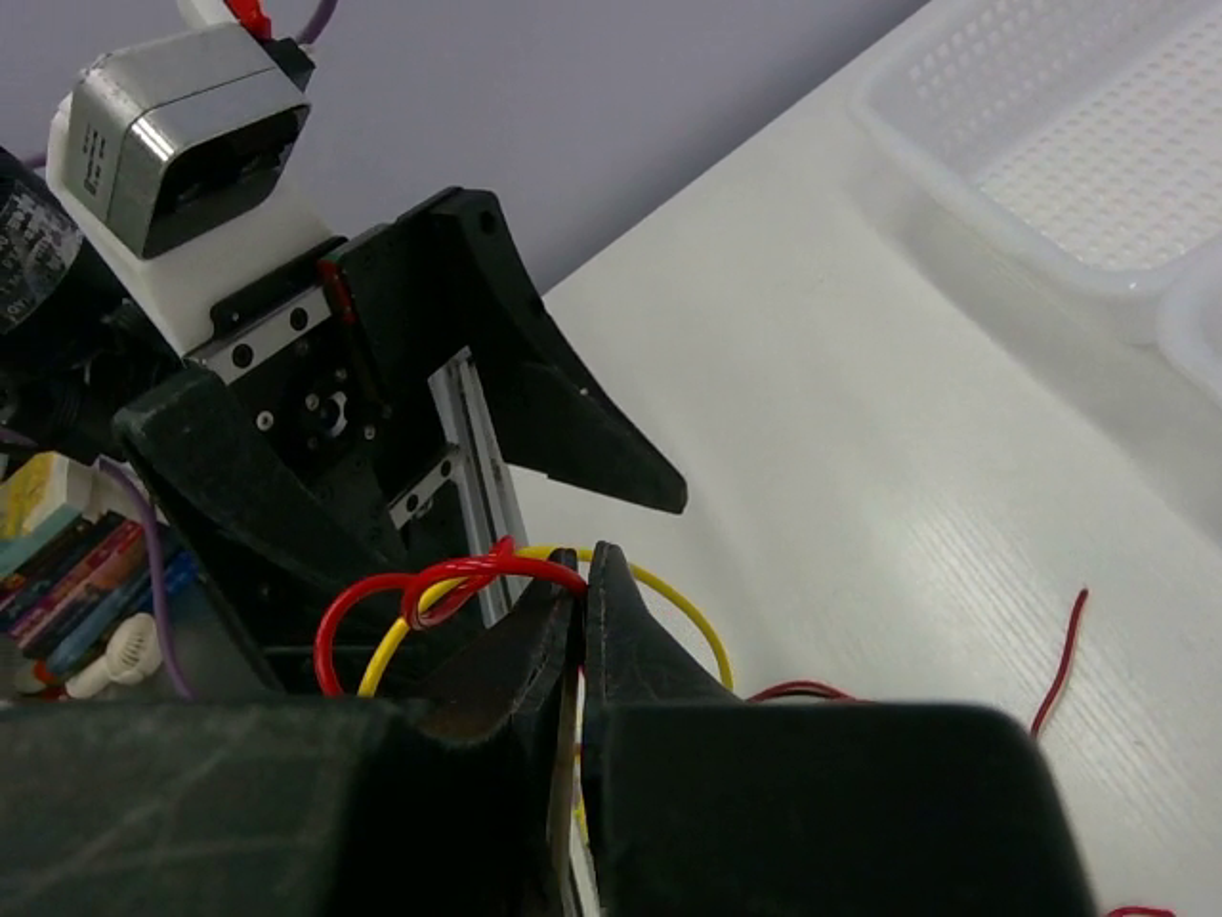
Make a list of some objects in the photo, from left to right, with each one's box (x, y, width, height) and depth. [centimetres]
book: [0, 514, 122, 122], 75.3 cm
book: [10, 522, 131, 128], 76.7 cm
book: [23, 529, 124, 130], 77.6 cm
book: [46, 552, 149, 126], 77.9 cm
white plastic basket: [853, 0, 369, 344], 48.5 cm

